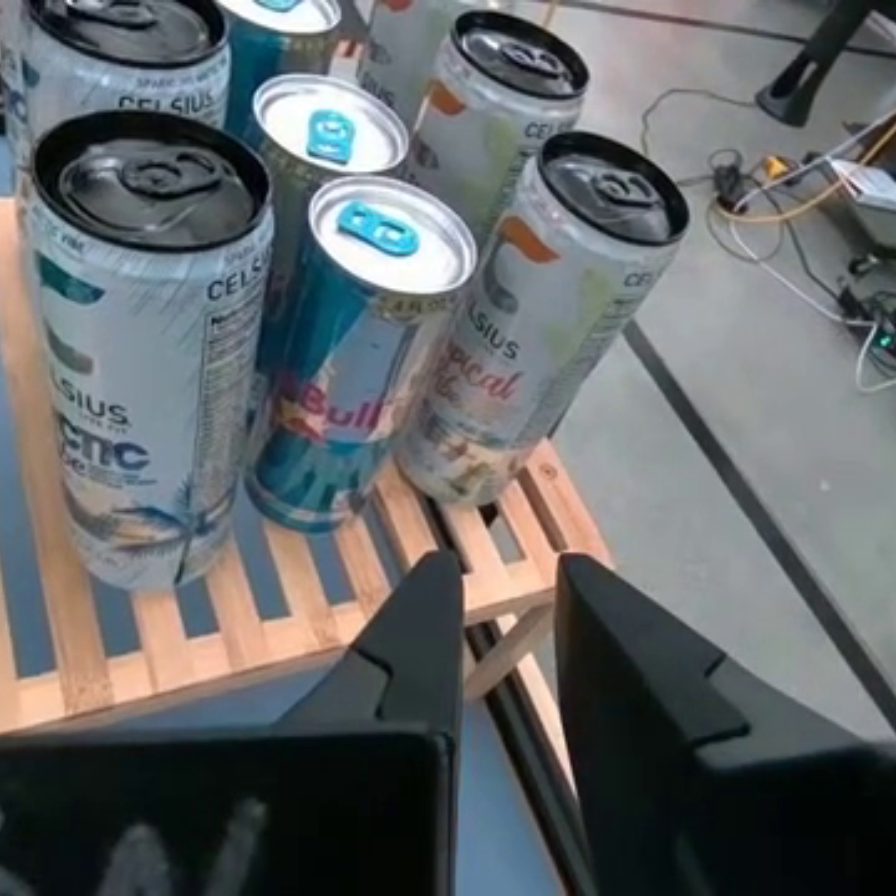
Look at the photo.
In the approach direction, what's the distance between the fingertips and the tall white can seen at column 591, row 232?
15.5 cm

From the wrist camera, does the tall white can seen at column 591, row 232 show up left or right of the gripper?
Right

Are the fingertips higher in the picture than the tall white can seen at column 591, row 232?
No

